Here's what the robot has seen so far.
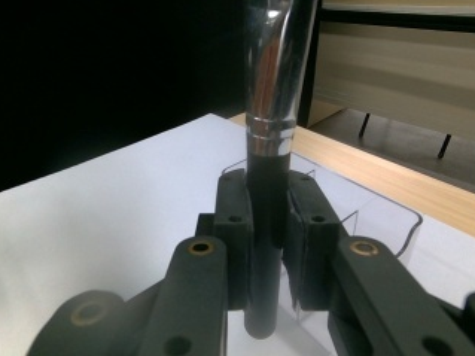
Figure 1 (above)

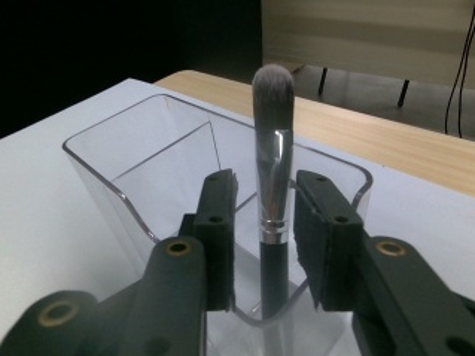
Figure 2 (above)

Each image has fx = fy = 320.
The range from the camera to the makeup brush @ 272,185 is 0.106 m.
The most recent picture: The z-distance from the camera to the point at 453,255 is 0.189 m.
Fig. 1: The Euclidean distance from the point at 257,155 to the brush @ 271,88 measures 0.016 m.
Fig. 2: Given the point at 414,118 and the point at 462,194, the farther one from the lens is the point at 414,118.
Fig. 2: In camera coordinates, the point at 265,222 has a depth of 0.111 m.
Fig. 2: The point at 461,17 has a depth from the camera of 1.043 m.
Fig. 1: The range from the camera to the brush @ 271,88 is 0.071 m.
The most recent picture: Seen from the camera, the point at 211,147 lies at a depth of 0.166 m.
